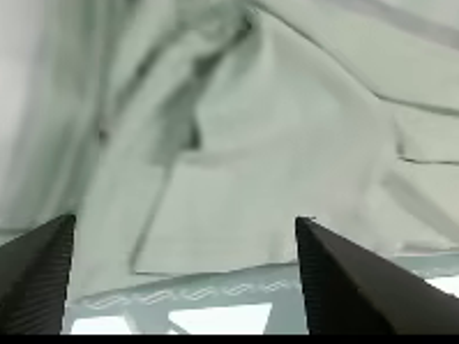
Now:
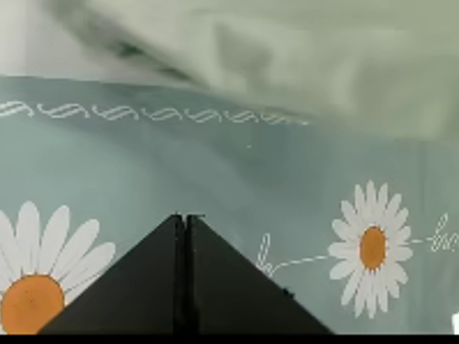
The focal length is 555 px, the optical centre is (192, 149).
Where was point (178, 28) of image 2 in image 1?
[348, 221]
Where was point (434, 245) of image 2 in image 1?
out of view
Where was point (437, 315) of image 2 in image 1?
out of view
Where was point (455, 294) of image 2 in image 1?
out of view
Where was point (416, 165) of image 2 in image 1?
out of view
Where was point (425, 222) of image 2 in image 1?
out of view
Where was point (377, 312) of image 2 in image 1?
out of view
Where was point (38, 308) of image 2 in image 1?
out of view
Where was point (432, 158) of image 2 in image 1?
out of view
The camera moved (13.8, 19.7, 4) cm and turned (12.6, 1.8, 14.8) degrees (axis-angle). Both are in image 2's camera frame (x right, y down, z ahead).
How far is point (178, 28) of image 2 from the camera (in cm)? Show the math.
Match in image 1: (348, 221)
Lens distortion: small
Without the rotation = (348, 221) rotated by (-12.6, -1.8, -14.8) degrees = (366, 305)
Parallax in y = 305 - 28 = 277 px
Pixels from centre = 305 - 149 = 156 px
Depth = (focal length * move down - pixels from centre * move ahead) / parallax = (555 * 19.7 - 156 * 4) / 277 = (10933.5 - 624) / 277 = 10309.5 / 277 = 37.2 cm
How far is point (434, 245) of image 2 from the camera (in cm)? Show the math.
Match in image 1: out of view, so can't triangulate
Depth by eye ~ 54.6 cm
